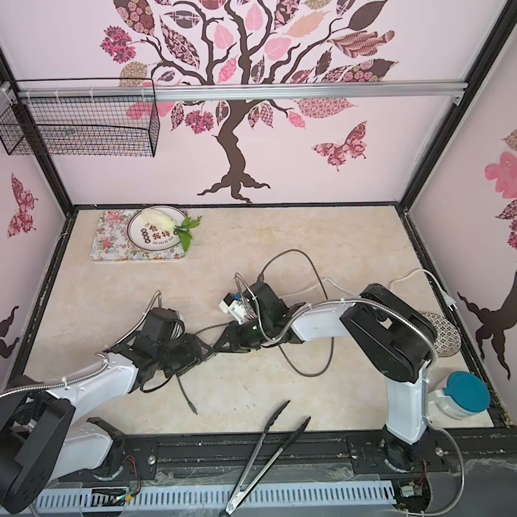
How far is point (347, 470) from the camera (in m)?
0.736
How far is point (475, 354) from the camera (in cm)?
95.0
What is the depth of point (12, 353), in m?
0.946
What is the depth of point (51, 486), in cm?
72.3
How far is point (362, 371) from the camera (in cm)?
87.8
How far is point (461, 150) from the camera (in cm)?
106.0
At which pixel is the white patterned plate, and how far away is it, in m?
(153, 228), 1.162 m
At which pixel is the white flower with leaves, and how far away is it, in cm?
(161, 217), 112.6 cm
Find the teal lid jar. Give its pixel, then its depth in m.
(463, 395), 0.770 m
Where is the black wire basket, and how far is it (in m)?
(79, 112), 0.949 m
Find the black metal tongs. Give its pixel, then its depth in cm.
(257, 475), 71.8 cm
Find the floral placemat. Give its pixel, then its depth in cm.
(111, 241), 113.3 cm
